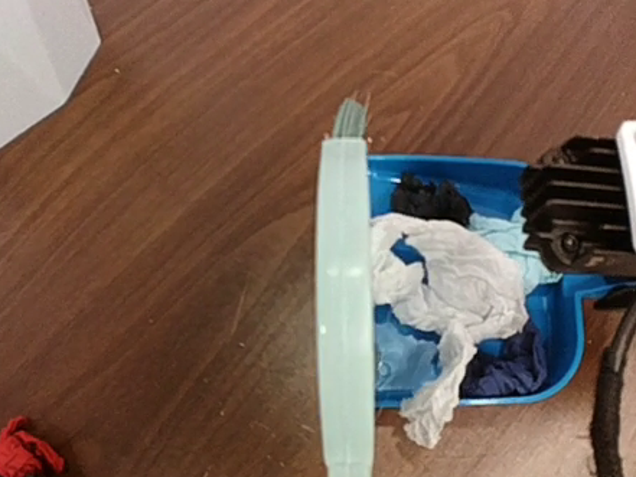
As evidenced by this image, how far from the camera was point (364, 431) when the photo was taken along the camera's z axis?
8.2cm

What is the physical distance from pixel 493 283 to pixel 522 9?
0.256m

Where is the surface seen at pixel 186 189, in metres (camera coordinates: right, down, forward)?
(-0.077, -0.029, 0.279)

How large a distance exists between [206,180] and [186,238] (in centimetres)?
3.8

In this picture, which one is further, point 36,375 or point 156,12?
point 156,12

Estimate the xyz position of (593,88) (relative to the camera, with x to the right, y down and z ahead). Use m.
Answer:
(0.193, -0.110, 0.296)

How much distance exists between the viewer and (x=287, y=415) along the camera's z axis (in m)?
0.224

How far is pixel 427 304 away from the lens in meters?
0.204

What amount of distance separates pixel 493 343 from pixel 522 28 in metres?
0.251

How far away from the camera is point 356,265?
0.083 m

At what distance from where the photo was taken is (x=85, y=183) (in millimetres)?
288

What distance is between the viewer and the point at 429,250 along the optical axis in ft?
0.664

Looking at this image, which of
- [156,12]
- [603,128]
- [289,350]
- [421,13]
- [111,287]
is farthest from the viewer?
[156,12]

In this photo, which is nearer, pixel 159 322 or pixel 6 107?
pixel 159 322

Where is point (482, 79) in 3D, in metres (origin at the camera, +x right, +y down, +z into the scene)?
(0.108, -0.107, 0.301)

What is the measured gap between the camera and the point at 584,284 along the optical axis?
0.642 ft

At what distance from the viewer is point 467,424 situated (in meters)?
0.216

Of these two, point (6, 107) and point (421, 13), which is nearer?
point (6, 107)

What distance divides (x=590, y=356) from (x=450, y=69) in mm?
202

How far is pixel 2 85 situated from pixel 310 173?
0.217 metres

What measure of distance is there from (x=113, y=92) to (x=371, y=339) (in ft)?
1.014

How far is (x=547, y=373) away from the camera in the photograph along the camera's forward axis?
0.190m

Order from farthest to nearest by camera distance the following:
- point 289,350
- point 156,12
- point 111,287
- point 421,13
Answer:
point 156,12 → point 421,13 → point 111,287 → point 289,350
